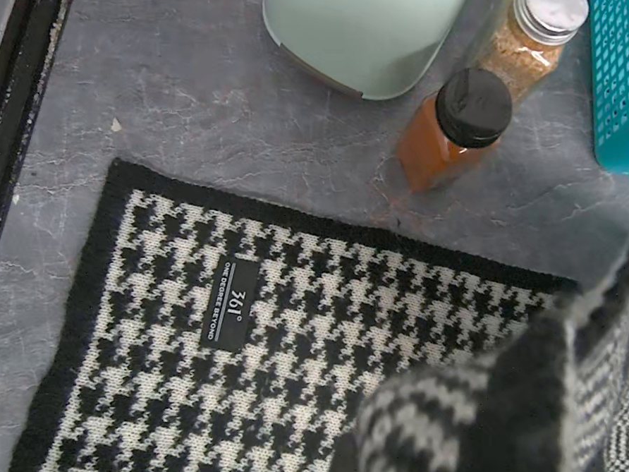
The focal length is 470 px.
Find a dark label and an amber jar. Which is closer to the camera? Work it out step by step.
Dark label: pixel (236, 281), depth ~ 32.0 cm
Amber jar: pixel (536, 20), depth ~ 27.2 cm
Depths: 27.2 < 32.0
Answer: amber jar
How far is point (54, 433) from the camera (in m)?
0.286
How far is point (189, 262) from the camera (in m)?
0.320
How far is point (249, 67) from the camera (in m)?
0.360
